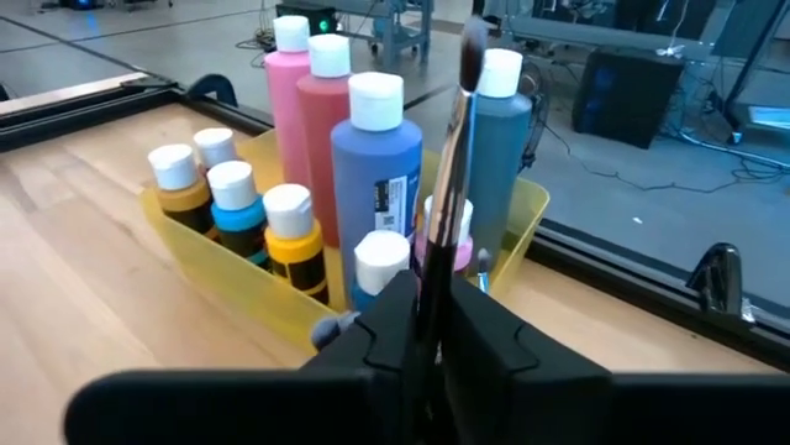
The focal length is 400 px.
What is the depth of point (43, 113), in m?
0.529
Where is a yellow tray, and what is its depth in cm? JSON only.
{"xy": [259, 296], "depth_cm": 25.0}
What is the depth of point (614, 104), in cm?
234.2
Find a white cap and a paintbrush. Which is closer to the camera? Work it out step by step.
White cap: pixel (374, 87), depth ≈ 19.5 cm
Paintbrush: pixel (451, 186), depth ≈ 8.8 cm
Compare the depths: 8.8 < 19.5
Closer: paintbrush
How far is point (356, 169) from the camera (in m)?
0.205
